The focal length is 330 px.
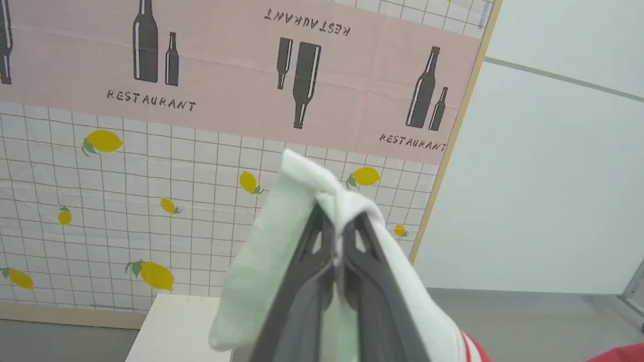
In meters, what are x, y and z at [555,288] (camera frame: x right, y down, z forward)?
(0.964, 0.443, 1.318)

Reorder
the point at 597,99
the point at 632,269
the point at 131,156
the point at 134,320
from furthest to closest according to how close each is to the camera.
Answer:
the point at 632,269, the point at 597,99, the point at 134,320, the point at 131,156

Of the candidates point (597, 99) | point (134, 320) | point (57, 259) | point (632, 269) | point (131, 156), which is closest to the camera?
point (131, 156)

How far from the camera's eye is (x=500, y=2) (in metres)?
0.694

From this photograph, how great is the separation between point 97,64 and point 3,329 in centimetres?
76.8

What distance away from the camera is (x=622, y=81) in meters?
0.999

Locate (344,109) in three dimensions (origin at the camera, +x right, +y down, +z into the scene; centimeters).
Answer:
(4.9, -16.0, 74.0)

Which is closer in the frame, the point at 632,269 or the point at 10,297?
the point at 10,297

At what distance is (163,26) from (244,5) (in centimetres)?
16.0

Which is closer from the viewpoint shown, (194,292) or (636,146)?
(194,292)

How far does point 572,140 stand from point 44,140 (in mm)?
1453

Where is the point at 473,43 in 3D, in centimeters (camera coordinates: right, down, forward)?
(33.3, -30.4, 72.3)

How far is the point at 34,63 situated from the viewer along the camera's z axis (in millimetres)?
616

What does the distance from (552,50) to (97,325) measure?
150.4cm

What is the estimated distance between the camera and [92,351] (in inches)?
32.49

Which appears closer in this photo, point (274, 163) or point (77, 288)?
point (274, 163)

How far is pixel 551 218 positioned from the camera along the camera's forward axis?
3.838ft

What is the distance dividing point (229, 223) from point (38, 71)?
485mm

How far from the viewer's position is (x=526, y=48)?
92.2 centimetres

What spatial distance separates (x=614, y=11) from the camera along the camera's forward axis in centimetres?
90.9

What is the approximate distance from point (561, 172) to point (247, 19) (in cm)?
110.3

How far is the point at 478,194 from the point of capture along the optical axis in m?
1.091

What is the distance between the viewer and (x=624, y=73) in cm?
98.9
